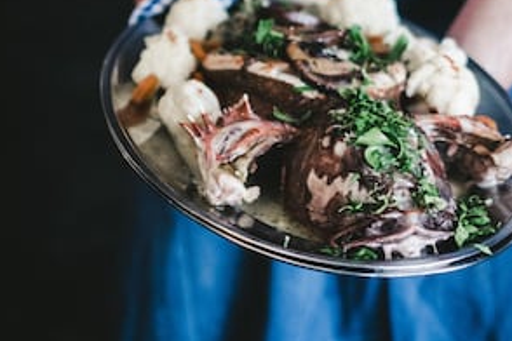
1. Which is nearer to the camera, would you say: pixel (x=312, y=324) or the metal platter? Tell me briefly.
It looks like the metal platter is nearer.
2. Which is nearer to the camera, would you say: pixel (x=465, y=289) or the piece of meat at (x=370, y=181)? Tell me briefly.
The piece of meat at (x=370, y=181) is the nearer one.
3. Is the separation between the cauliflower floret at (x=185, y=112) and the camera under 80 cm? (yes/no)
No
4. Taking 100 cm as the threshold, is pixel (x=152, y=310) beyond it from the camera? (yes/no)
Yes
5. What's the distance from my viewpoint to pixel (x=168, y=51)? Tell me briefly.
Somewhere near 116.9 cm.
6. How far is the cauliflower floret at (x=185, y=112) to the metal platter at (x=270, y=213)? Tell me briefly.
I'd say 10.1 cm.
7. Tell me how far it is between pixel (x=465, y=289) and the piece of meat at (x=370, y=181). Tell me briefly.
That's roughly 33.9 cm.
